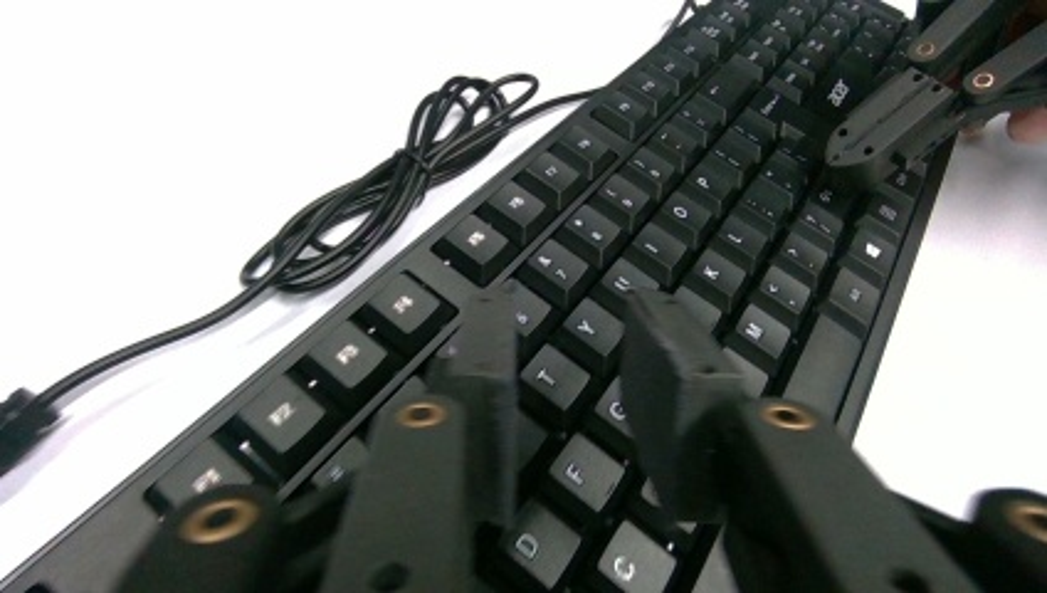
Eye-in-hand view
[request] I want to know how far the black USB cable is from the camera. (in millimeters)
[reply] 198 millimetres
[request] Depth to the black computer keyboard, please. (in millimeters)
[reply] 185 millimetres
